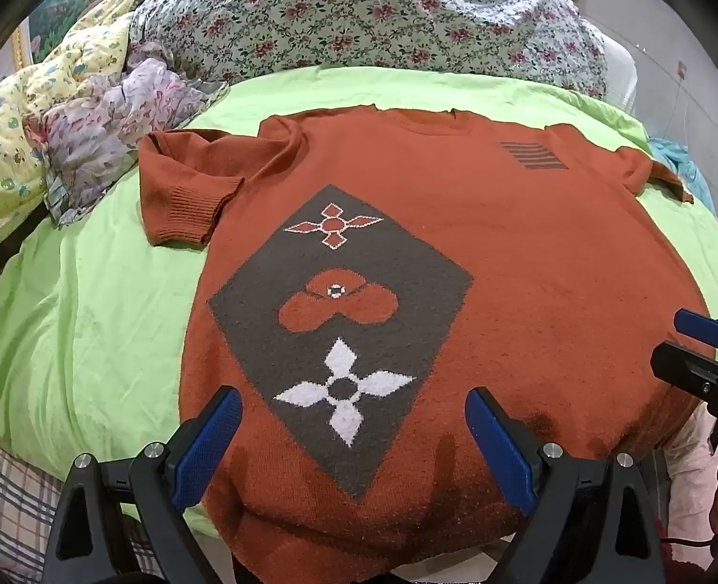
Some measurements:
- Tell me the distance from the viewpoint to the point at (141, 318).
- 19 cm
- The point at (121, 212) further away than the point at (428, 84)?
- No
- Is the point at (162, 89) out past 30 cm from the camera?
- Yes
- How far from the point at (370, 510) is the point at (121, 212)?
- 44 cm
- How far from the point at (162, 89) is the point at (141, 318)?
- 52 cm
